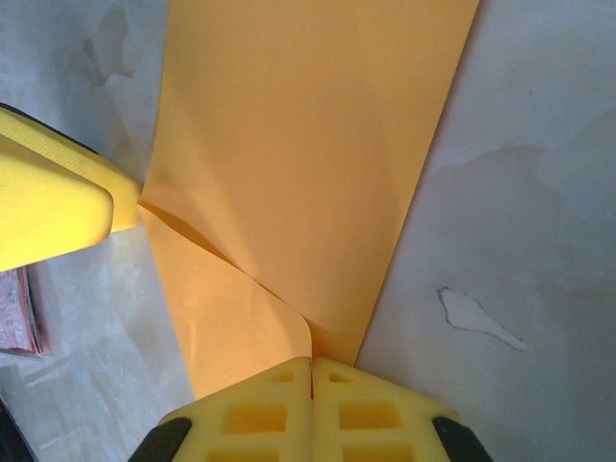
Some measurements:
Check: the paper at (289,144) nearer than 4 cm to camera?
nope
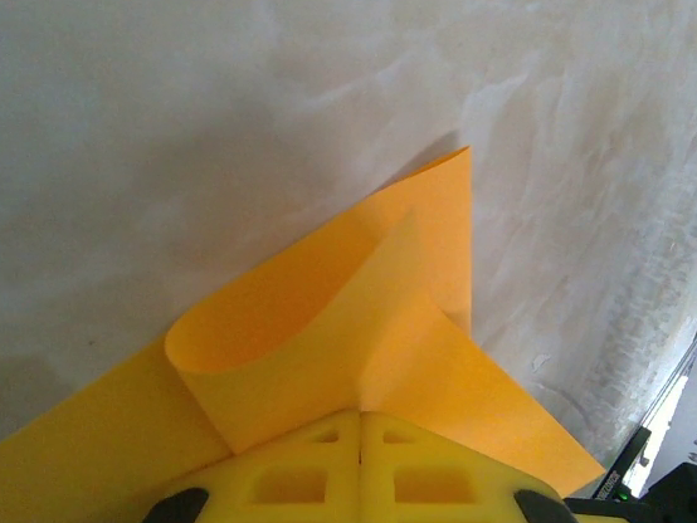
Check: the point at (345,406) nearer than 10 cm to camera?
yep
